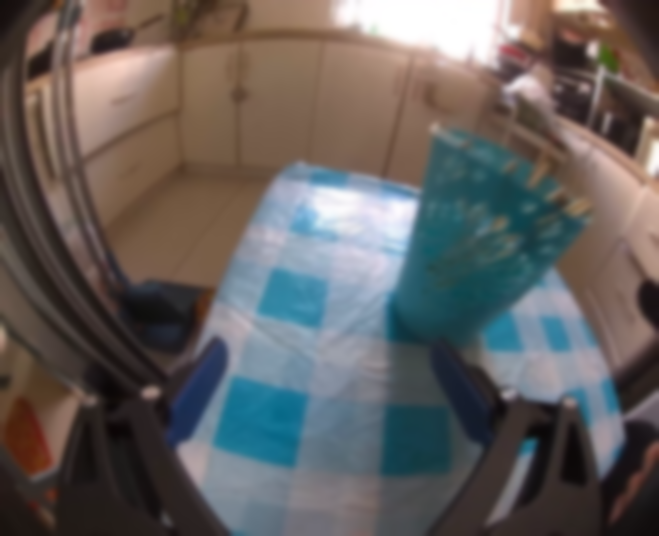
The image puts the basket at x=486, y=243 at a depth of 4.9 inches.
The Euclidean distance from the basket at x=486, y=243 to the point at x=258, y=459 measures 7.5 inches.
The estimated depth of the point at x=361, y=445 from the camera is 5.5 inches.
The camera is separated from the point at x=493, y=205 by 4.3 inches.
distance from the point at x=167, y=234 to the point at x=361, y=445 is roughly 41.4 inches
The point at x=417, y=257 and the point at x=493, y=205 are 3.1 inches apart.
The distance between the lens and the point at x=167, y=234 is 35.2 inches.
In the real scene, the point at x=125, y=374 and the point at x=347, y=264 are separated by 16.0 inches, point to point.
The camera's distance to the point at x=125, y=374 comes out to 11.7 inches.
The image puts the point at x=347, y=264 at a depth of 10.2 inches.
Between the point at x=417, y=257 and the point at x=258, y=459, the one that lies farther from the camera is the point at x=417, y=257.
